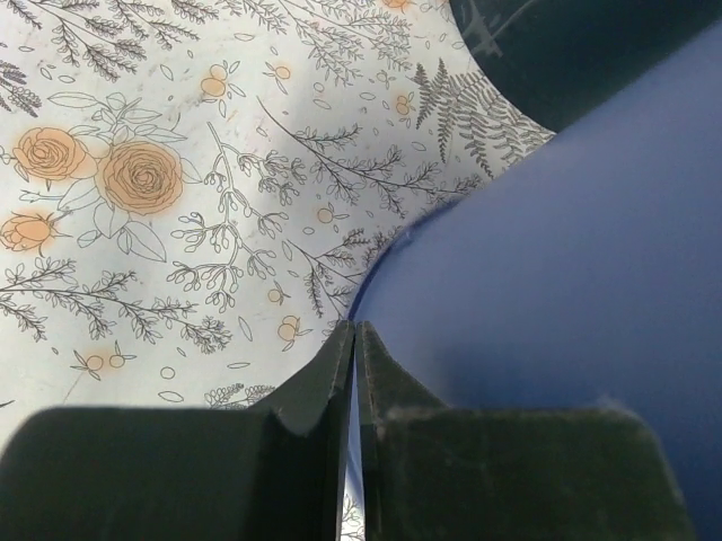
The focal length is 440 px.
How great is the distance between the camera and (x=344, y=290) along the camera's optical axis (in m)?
0.248

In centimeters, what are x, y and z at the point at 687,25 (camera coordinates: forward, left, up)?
(23.0, -17.2, 13.4)

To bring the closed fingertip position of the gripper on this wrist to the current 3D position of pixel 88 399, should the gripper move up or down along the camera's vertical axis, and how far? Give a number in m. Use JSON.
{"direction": "down", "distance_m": 0.037}

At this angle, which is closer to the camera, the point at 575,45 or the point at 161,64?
the point at 161,64

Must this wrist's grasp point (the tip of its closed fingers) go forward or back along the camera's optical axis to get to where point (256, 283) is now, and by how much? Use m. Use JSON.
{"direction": "forward", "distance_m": 0.082}

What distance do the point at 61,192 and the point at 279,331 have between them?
0.405 ft

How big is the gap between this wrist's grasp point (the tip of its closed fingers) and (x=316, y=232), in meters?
0.111

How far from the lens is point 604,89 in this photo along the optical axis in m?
0.284

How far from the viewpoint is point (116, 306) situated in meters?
0.206

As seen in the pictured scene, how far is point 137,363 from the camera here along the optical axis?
20.5cm

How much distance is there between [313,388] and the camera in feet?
0.291

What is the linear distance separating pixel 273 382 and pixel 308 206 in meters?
0.098

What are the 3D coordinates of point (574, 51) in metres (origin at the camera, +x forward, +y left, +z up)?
(0.267, -0.130, 0.139)

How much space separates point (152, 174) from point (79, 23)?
8.7 cm

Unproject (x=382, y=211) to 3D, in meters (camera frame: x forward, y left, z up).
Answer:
(0.266, -0.012, 0.040)

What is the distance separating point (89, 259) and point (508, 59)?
0.928 feet

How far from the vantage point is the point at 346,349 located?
0.117 meters

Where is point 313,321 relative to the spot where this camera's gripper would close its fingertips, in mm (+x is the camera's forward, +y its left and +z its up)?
(89, 24, -6)

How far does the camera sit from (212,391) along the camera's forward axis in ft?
0.704

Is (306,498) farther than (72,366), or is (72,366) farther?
(72,366)

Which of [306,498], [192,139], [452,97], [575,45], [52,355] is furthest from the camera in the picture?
[452,97]

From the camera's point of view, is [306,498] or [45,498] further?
[306,498]

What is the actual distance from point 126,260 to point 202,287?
0.122 ft

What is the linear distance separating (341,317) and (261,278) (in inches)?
1.91

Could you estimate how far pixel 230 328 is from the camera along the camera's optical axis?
22.3 centimetres

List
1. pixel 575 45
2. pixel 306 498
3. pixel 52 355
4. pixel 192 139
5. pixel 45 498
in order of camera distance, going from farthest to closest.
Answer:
pixel 575 45 > pixel 192 139 > pixel 52 355 > pixel 306 498 > pixel 45 498

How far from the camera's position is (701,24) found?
0.746ft
